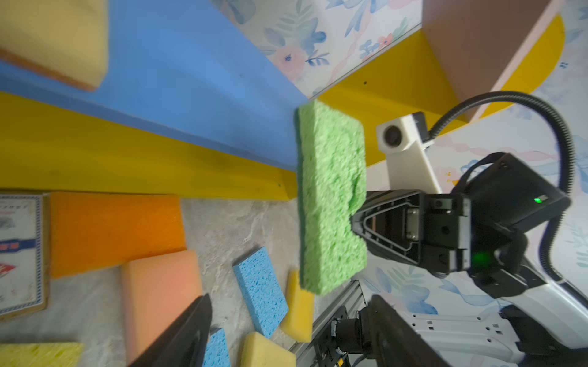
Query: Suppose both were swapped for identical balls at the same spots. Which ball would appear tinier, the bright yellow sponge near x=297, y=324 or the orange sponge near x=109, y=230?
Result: The bright yellow sponge
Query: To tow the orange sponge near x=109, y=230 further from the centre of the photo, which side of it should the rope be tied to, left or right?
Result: Left
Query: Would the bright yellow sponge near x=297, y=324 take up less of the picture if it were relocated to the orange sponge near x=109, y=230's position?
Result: No
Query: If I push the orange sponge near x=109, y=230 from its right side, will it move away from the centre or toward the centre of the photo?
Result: Away from the centre
